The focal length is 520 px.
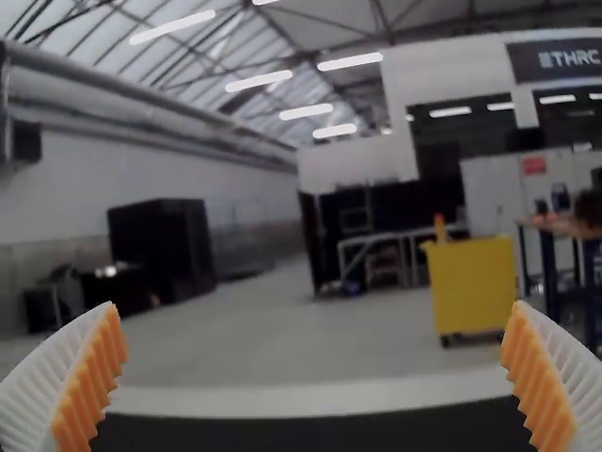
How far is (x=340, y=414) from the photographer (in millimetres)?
1038

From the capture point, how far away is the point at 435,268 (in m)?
4.011

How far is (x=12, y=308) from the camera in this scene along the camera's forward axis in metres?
4.280

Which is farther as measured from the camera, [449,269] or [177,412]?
[449,269]

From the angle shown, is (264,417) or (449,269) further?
(449,269)

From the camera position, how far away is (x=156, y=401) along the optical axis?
1300mm

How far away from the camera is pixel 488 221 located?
5.410 metres

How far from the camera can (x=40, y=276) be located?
459.0cm

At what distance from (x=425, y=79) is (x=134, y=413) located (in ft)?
19.050

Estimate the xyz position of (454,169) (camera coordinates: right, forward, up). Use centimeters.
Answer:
(175.1, 595.4, 80.4)

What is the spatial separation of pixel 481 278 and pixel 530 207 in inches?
71.28

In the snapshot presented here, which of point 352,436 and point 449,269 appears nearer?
point 352,436

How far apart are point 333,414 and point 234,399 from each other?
333 mm

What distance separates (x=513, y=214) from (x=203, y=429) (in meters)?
4.939

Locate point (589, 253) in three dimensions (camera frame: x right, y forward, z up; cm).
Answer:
(179.4, 285.1, -10.5)

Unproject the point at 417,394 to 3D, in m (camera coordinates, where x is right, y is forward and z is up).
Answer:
(0.251, 1.126, -0.361)

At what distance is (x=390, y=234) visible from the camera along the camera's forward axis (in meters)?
6.368

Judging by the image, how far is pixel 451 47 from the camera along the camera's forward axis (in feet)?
19.290

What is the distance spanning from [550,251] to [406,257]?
259.9cm

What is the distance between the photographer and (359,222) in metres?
6.609

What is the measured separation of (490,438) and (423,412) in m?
0.213
